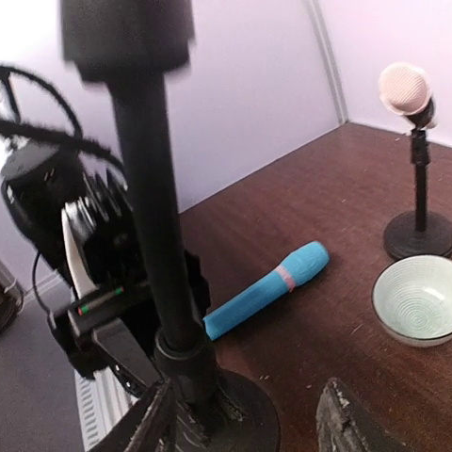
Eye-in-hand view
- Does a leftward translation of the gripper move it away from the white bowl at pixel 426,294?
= Yes.
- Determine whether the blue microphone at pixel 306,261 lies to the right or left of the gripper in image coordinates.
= right
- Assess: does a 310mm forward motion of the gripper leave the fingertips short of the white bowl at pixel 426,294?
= No.
